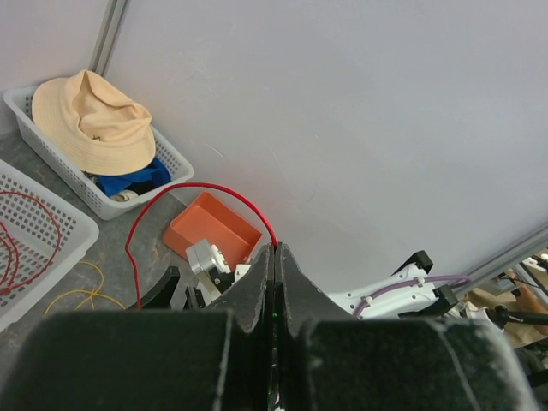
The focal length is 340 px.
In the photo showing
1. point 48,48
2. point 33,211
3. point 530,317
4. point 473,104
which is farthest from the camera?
point 530,317

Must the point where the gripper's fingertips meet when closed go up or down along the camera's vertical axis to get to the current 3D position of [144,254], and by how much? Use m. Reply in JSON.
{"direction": "down", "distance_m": 0.087}

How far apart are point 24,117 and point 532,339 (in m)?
1.81

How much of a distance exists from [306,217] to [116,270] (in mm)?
451

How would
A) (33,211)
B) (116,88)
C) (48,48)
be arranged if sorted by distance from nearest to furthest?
1. (33,211)
2. (48,48)
3. (116,88)

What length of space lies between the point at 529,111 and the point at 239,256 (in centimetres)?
70.3

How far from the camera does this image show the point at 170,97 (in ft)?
2.69

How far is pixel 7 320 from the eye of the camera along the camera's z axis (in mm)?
430

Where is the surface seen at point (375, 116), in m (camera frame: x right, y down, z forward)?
(0.202, -0.188, 0.698)

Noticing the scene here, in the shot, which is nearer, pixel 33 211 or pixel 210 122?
pixel 33 211

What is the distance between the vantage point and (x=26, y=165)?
2.301 ft

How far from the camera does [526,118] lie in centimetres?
61.9

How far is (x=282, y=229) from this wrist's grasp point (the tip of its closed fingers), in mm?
752

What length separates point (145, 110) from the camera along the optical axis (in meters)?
0.78

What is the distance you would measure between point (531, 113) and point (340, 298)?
19.83 inches

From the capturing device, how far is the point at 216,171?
87.9cm

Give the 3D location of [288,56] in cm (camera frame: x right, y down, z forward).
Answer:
(2.1, -31.2, 69.4)

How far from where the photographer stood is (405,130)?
2.271 ft

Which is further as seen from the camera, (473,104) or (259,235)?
(259,235)

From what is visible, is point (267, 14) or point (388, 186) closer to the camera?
point (267, 14)

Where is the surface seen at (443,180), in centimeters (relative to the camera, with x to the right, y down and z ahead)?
(35.3, -5.7, 71.6)

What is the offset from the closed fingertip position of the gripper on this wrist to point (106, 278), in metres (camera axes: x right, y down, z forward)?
(-0.334, 0.121, 0.498)

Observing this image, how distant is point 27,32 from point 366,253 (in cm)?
85.7

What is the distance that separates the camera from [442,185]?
0.72 meters

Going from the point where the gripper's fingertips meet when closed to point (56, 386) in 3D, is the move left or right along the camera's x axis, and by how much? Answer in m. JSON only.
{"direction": "left", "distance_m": 0.018}

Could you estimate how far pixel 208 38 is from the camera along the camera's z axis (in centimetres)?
72.5

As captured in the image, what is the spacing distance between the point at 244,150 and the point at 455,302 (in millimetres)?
557
